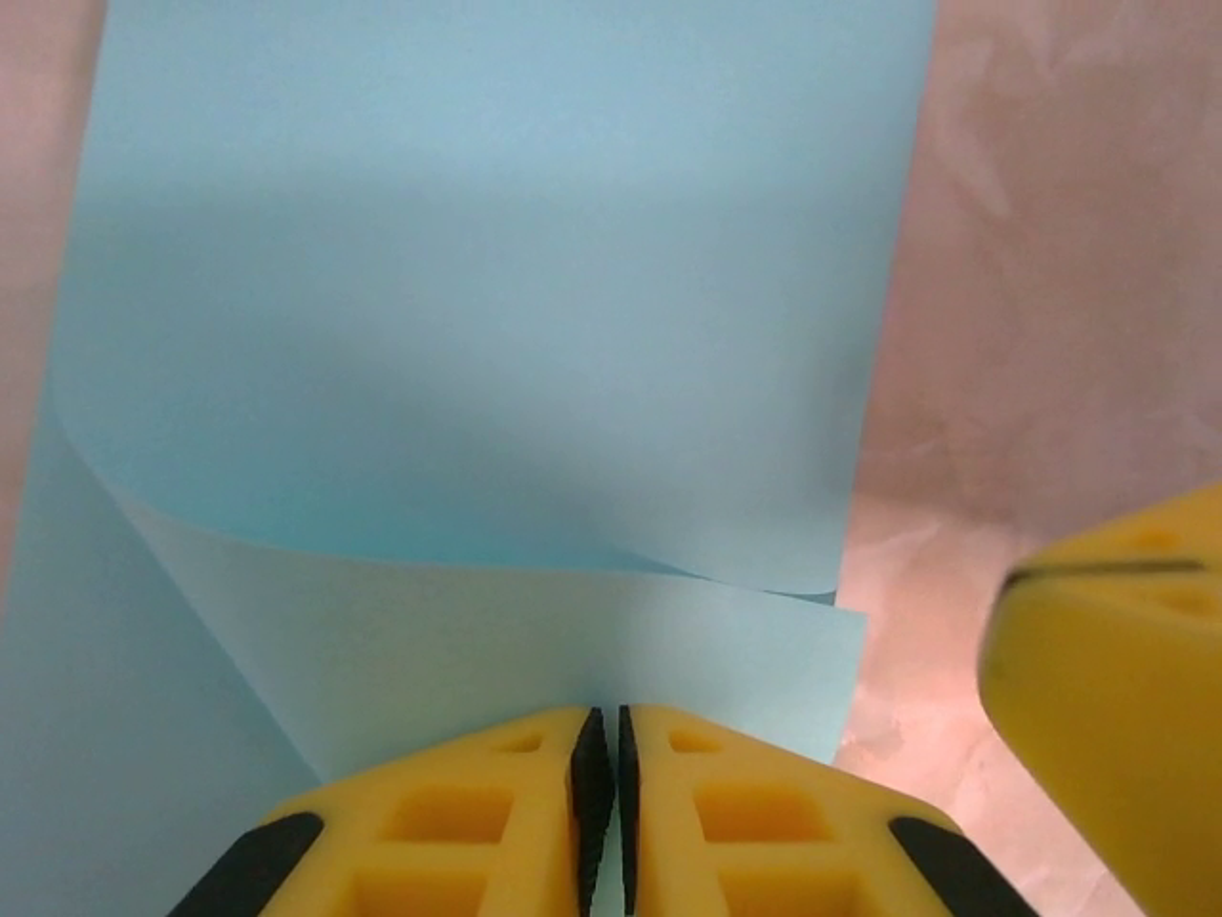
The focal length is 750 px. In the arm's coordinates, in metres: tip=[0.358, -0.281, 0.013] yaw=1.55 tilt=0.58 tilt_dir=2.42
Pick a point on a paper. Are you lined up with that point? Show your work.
Paper: pixel (468, 316)
Spot straight below the gripper: (604, 739)
Gap right in the image ≈ -0.018 m
Gap up in the image ≈ 0.051 m
Image right, in the arm's axes = (cos(yaw), sin(yaw)) = (cos(1.55), sin(1.55)) = (0.021, 1.000)
Image up, in the arm's axes = (-sin(yaw), cos(yaw)) = (-1.000, 0.021)
Move = gap right × image right + gap up × image up = -0.018 × (0.021, 1.000) + 0.051 × (-1.000, 0.021) = (-0.051, -0.017) m
Target = tip + move = (0.358, -0.281) + (-0.051, -0.017) = (0.307, -0.298) m
Length of the move = √((-0.051)² + (-0.017)²) = 0.054 m
Lined up (within 0.02 m)? 0.054 ≥ 0.02, so no
